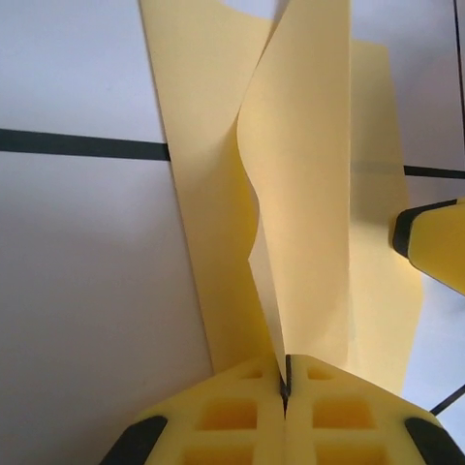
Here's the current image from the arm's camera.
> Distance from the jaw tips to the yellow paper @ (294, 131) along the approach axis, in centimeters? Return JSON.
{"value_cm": 4.0}
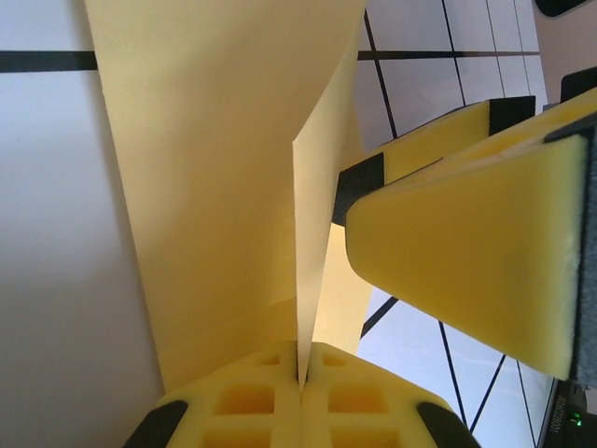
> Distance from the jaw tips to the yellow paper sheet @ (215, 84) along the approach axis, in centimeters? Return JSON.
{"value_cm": 3.7}
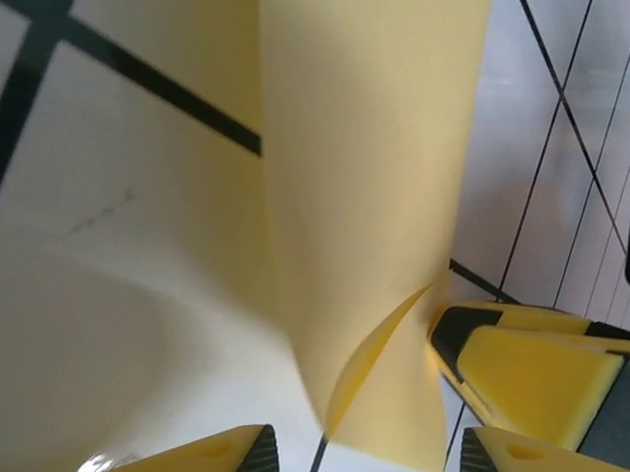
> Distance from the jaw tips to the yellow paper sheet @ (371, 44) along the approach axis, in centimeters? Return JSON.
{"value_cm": 6.3}
